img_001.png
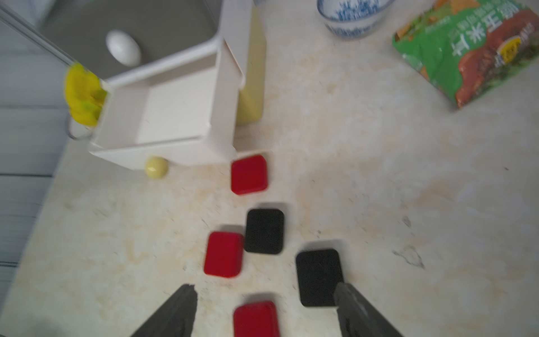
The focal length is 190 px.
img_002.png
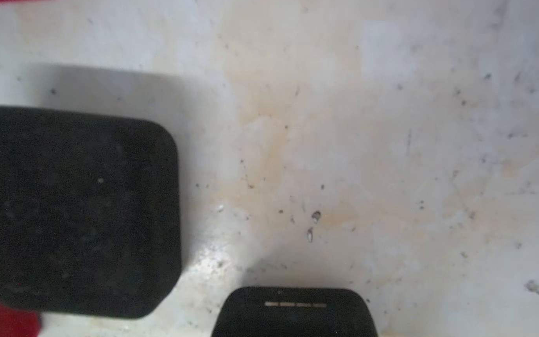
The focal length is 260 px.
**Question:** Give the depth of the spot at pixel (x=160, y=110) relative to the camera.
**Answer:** ~0.09 m

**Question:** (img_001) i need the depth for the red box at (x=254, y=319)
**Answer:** ~0.22 m

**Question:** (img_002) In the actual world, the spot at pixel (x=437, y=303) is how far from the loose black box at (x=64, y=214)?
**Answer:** ~0.13 m

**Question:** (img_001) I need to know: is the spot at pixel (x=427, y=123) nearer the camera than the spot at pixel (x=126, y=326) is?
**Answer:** Yes

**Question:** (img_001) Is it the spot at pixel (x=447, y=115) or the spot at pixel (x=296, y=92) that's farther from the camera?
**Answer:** The spot at pixel (x=296, y=92)

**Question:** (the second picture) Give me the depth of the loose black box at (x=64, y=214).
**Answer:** ~0.08 m

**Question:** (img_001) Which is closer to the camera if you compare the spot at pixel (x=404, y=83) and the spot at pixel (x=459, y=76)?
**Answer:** The spot at pixel (x=459, y=76)

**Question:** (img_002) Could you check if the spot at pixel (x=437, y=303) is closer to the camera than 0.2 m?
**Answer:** Yes

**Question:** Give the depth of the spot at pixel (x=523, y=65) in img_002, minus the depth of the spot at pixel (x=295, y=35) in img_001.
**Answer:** -0.29 m

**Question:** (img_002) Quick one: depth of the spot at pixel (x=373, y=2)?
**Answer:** ~0.08 m

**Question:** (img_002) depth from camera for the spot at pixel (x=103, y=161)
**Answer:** ~0.07 m

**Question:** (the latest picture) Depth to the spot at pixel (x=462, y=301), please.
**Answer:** ~0.09 m

